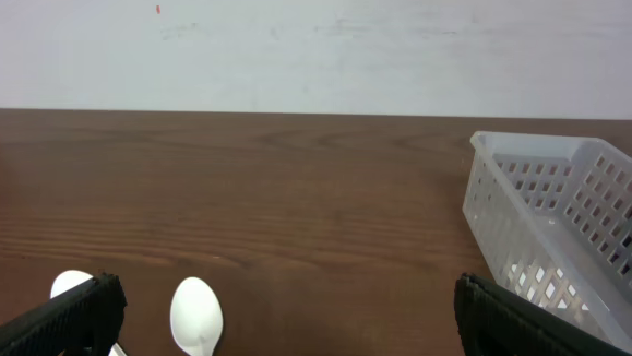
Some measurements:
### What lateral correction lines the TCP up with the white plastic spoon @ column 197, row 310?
Left: 2.6 inches

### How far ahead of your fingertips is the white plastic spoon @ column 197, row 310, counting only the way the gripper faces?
4.9 inches

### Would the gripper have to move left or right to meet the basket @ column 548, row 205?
Right

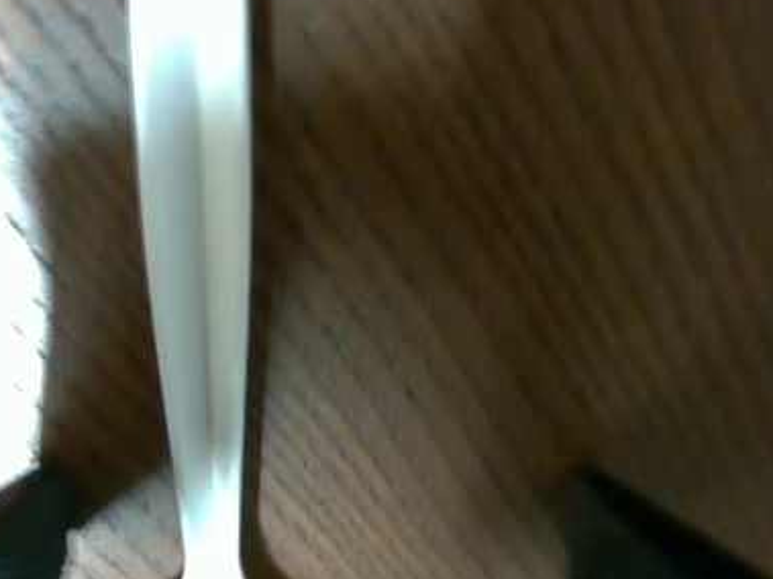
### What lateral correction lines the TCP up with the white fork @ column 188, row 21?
Left: 0.4 inches

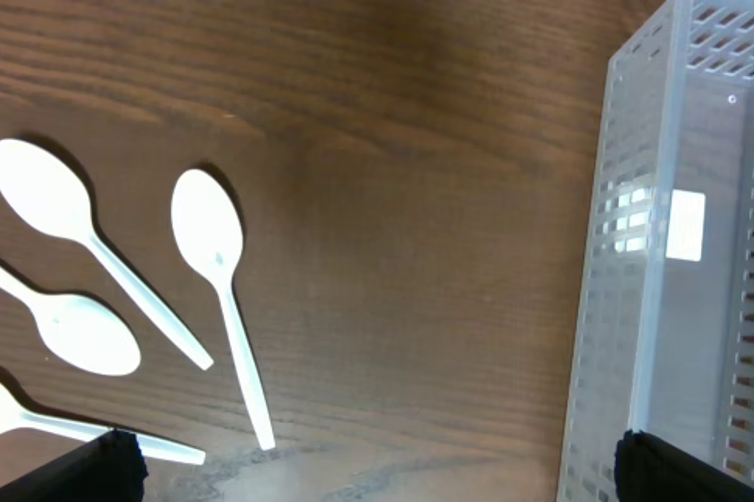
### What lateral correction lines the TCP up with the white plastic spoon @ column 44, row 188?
Left: 7.4 inches

